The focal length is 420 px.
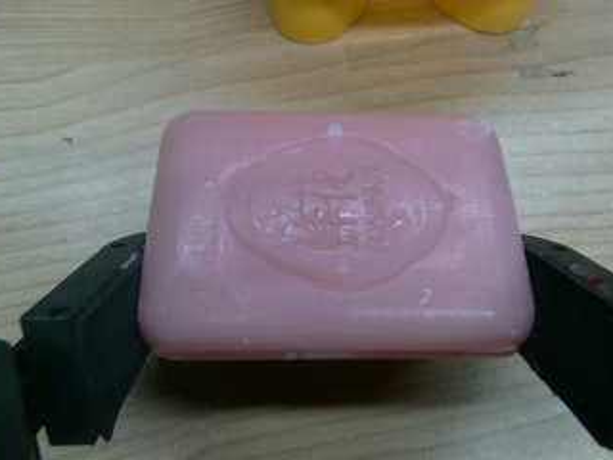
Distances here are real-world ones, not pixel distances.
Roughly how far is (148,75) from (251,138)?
0.069 m

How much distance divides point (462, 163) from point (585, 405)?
0.047m

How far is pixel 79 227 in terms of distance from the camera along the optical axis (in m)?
0.109

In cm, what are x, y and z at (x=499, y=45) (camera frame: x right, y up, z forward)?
(6.4, 6.2, 14.0)

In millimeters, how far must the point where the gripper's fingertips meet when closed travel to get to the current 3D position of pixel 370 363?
30

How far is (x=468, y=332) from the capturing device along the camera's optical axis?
2.80 inches

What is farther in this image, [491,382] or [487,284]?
[491,382]

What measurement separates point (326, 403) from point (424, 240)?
0.051 m

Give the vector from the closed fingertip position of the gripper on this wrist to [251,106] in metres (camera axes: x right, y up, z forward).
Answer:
(-0.022, 0.045, 0.012)

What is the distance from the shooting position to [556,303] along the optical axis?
0.077 meters

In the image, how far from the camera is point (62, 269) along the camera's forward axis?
0.106 metres

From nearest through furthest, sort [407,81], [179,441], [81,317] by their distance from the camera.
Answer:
1. [81,317]
2. [179,441]
3. [407,81]

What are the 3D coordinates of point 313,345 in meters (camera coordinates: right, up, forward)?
(0.001, -0.019, 0.070)

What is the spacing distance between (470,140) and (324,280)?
0.041 metres

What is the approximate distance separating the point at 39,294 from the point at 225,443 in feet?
0.197

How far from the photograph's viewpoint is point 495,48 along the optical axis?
140mm

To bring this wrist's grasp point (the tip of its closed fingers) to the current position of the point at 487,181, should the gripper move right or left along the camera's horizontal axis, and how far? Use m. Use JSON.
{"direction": "right", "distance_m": 0.029}

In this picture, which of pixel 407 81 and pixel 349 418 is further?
pixel 407 81

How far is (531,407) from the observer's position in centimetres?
10.4

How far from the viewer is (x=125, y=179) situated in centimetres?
11.5

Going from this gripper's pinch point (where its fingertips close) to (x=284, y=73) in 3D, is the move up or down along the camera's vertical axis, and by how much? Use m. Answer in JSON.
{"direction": "up", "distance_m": 0.057}

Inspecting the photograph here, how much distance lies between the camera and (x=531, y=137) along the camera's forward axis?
13.0 cm

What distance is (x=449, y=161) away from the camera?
0.080 metres

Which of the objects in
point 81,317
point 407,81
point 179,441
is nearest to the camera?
point 81,317

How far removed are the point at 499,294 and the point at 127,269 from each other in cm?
6.6

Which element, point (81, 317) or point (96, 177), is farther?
point (96, 177)

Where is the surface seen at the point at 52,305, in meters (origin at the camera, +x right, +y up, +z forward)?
(-0.039, -0.012, 0.062)
